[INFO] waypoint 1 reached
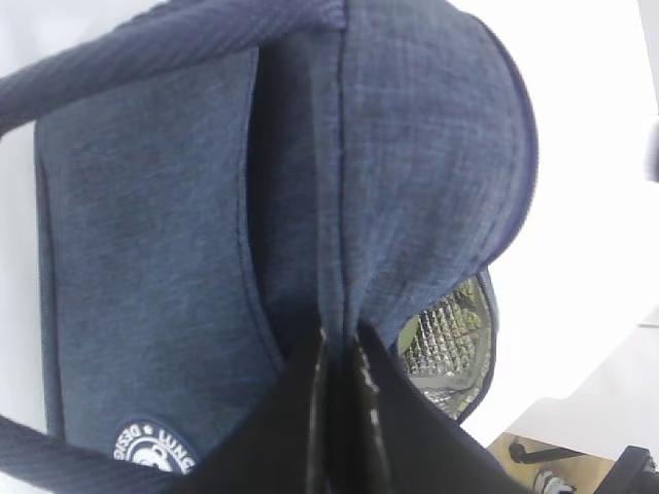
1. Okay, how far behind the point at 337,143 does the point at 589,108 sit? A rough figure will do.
The camera's distance to the point at 589,108 is greater than its distance to the point at 337,143 by 48 cm.
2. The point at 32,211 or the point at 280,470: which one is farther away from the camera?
From the camera's viewpoint, the farther of the point at 32,211 and the point at 280,470 is the point at 32,211.
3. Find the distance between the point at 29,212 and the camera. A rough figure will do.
The distance between the camera and the point at 29,212 comes out to 22 cm.
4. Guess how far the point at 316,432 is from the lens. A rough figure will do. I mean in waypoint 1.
Along the camera's viewing axis, the point at 316,432 is 8 cm out.
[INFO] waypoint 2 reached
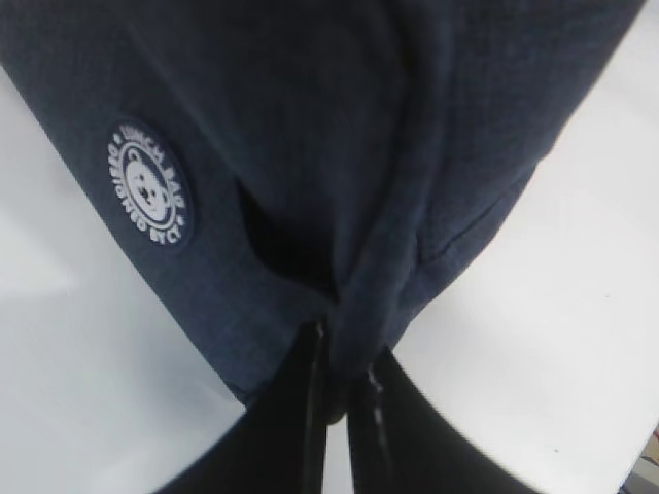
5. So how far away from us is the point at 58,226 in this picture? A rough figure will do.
The scene depth at the point at 58,226 is 20 cm.
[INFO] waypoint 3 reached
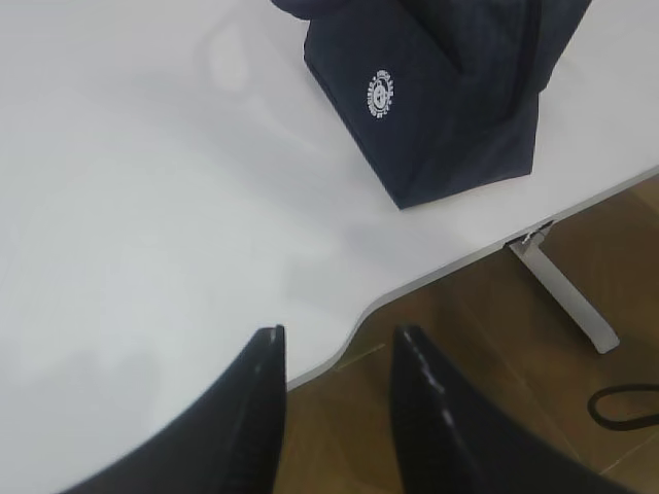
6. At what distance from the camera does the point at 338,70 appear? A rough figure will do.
In camera coordinates, the point at 338,70 has a depth of 44 cm.
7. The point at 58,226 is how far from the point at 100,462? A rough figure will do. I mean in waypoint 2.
Between the point at 100,462 and the point at 58,226, the distance is 9 cm.
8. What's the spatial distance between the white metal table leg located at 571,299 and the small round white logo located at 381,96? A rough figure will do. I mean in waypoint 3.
The direct distance between the white metal table leg located at 571,299 and the small round white logo located at 381,96 works out to 98 cm.
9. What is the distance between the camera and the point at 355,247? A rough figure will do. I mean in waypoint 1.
The depth of the point at 355,247 is 10 cm.
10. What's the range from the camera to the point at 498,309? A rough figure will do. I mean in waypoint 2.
The distance between the camera and the point at 498,309 comes out to 21 cm.
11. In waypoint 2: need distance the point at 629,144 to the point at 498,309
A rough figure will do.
As the crow flies, the point at 629,144 to the point at 498,309 is 11 cm.
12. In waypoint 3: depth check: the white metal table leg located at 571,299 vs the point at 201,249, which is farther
For the white metal table leg located at 571,299 versus the point at 201,249, the deeper object is the white metal table leg located at 571,299.
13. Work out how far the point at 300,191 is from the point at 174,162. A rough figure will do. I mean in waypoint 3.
From the point at 300,191 to the point at 174,162 it is 12 cm.
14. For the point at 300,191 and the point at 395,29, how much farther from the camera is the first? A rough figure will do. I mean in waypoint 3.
The point at 300,191 is farther from the camera than the point at 395,29 by 7 cm.
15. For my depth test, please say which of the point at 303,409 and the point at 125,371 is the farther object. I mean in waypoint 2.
Ranking the point at 303,409 and the point at 125,371 by depth, the farther comes out as the point at 125,371.
